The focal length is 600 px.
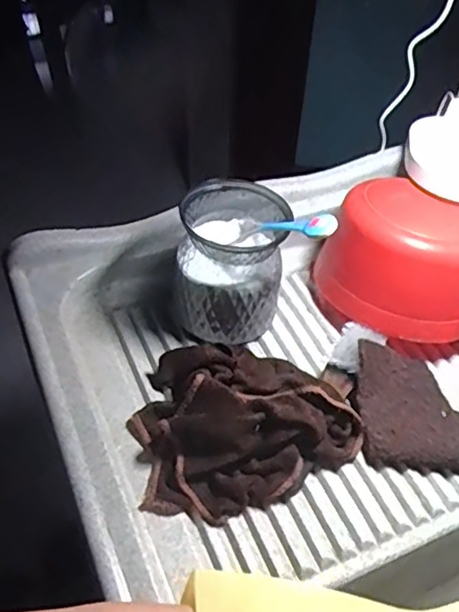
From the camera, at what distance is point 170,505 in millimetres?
455

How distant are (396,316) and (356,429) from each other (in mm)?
127

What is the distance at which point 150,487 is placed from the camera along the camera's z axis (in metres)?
0.468

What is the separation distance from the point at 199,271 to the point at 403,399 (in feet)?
0.727

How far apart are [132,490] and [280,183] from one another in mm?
363

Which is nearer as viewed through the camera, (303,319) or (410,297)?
(410,297)

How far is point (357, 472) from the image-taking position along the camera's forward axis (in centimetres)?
50.6

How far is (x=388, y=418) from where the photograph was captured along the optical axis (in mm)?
524

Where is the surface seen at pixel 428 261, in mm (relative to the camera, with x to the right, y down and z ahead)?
(187, -42, 552)

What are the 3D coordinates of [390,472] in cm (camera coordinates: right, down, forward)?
(14.0, 14.4, 50.9)

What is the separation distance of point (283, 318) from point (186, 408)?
174 mm

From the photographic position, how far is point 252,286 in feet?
1.766

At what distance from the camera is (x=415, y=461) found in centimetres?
50.5

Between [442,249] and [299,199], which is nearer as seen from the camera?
[442,249]

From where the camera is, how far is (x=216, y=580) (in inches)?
14.33

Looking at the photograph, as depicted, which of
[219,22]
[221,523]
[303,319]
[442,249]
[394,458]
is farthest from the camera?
[219,22]

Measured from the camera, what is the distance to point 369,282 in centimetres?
58.1

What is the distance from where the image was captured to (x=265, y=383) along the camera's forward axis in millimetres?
509

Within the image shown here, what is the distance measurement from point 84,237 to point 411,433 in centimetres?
36.1

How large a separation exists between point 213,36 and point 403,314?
3.703ft

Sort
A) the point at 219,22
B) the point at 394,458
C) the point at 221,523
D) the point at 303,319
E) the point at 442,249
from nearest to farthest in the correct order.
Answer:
the point at 221,523, the point at 394,458, the point at 442,249, the point at 303,319, the point at 219,22

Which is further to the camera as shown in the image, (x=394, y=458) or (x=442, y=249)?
(x=442, y=249)

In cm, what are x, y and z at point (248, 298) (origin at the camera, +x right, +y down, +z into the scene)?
(1.7, -0.6, 54.1)
